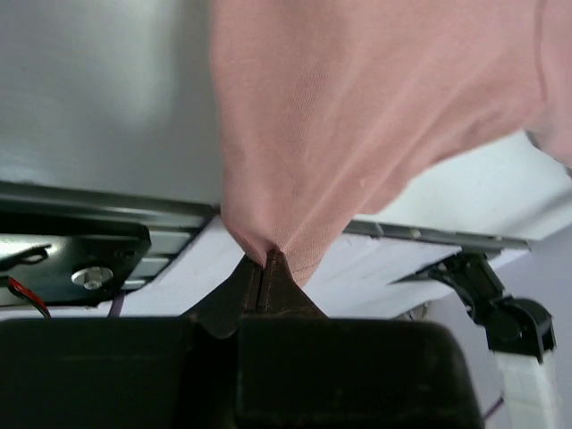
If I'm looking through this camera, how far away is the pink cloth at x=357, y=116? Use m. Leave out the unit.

0.160

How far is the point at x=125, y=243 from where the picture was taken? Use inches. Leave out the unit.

7.2

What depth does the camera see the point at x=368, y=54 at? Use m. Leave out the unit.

0.137

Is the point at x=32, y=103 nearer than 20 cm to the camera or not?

yes

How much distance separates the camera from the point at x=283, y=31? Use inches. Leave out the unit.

4.6

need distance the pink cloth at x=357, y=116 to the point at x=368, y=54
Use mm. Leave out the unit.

29

